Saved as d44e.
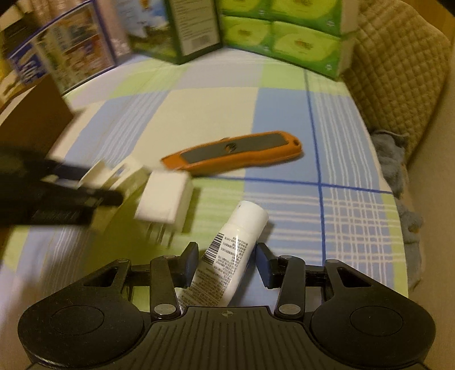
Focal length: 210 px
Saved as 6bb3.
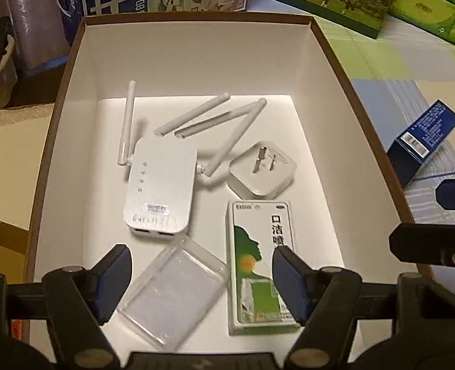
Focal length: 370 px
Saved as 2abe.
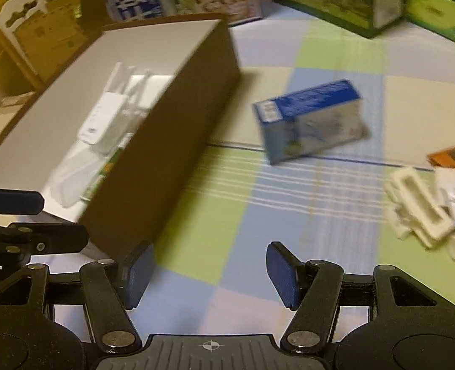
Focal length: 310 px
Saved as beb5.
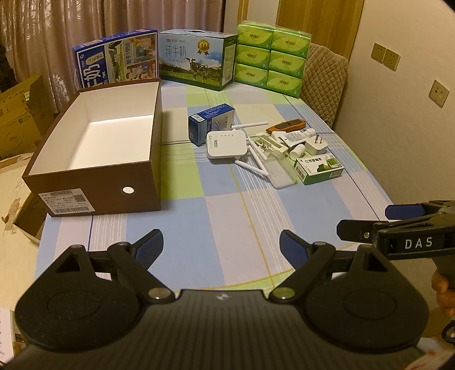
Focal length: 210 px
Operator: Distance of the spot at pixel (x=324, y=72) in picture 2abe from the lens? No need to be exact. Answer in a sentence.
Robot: The range from the camera to the spot at pixel (x=324, y=72) in picture 2abe is 45 centimeters.
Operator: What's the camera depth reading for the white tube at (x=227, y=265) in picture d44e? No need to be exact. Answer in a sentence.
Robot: Measured from the camera, the white tube at (x=227, y=265) in picture d44e is 13 centimeters away.
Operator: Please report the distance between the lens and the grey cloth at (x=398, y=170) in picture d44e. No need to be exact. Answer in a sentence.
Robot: The camera depth at the grey cloth at (x=398, y=170) in picture d44e is 47 centimeters.
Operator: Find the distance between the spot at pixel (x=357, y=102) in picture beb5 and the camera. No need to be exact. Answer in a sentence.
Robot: The camera sees the spot at pixel (x=357, y=102) in picture beb5 at a depth of 92 centimeters.
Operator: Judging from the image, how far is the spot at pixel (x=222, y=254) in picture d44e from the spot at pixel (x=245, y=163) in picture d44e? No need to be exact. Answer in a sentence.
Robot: The spot at pixel (x=245, y=163) in picture d44e lies at a distance from the spot at pixel (x=222, y=254) in picture d44e of about 11 centimeters.
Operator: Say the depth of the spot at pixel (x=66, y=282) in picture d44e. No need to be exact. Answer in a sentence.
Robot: From the look of it, the spot at pixel (x=66, y=282) in picture d44e is 17 centimeters from the camera.
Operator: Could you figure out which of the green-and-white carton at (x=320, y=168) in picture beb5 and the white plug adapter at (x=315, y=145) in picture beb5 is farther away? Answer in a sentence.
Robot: Comparing the white plug adapter at (x=315, y=145) in picture beb5 and the green-and-white carton at (x=320, y=168) in picture beb5, the more distant object is the white plug adapter.
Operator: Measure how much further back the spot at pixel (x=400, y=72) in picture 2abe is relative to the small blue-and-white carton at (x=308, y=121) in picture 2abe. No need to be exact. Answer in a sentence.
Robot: The front-to-back separation from the small blue-and-white carton at (x=308, y=121) in picture 2abe back to the spot at pixel (x=400, y=72) in picture 2abe is 9 centimeters.
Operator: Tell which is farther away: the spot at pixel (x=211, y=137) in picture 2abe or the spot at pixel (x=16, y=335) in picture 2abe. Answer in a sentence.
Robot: Looking at the spot at pixel (x=211, y=137) in picture 2abe and the spot at pixel (x=16, y=335) in picture 2abe, the one further back is the spot at pixel (x=211, y=137) in picture 2abe.
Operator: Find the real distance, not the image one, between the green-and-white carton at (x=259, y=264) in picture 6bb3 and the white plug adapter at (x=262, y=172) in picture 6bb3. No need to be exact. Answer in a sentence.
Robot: distance from the green-and-white carton at (x=259, y=264) in picture 6bb3 to the white plug adapter at (x=262, y=172) in picture 6bb3 is roughly 9 centimeters
